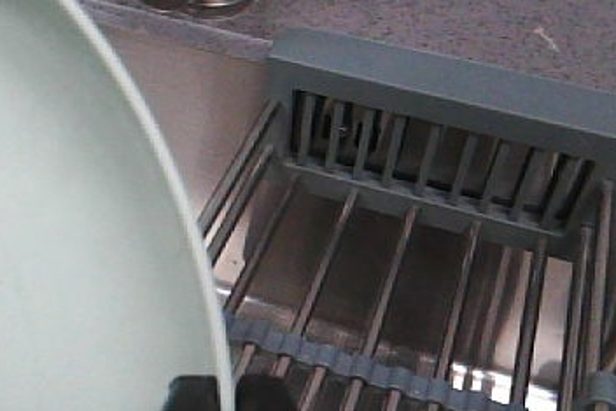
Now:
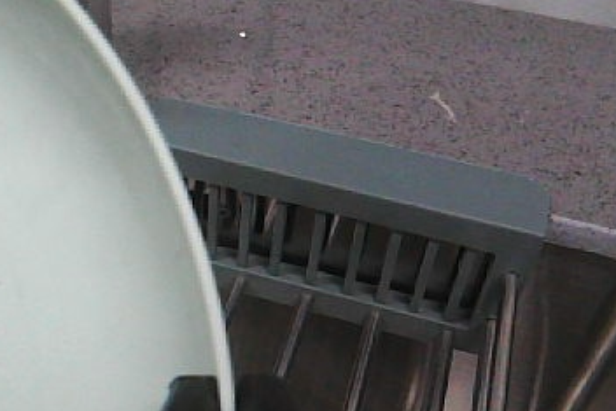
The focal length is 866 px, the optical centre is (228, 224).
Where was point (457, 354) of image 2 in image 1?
[551, 261]
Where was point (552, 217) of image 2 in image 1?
out of view
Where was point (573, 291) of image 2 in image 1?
out of view
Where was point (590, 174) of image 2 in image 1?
out of view
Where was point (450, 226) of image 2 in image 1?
[556, 136]
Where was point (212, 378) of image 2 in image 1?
on the gripper
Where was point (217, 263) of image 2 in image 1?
[335, 176]
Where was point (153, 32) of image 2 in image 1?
out of view
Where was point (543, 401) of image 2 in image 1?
out of view
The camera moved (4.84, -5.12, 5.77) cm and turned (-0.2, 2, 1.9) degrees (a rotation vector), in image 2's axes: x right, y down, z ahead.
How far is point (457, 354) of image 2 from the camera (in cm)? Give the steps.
Match in image 1: (551, 261)
Lens distortion: small
Corrected for the turn = (551, 261) rotated by (0.2, -2, -1.9) degrees = (518, 247)
Disparity in y = 247 - 354 = -107 px
Pixels from centre = 247 - 224 = 23 px
Depth = (focal length · move down - pixels from centre · move ahead) / disparity = (866 · (-5.12) - 23 · 5.77) / (-107) = (-4433.92 - 132.71) / (-107) = -4566.63 / (-107) = 42.7 cm
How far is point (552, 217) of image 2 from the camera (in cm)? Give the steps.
Match in image 1: out of view, so can't triangulate
Depth ≈ 37.5 cm
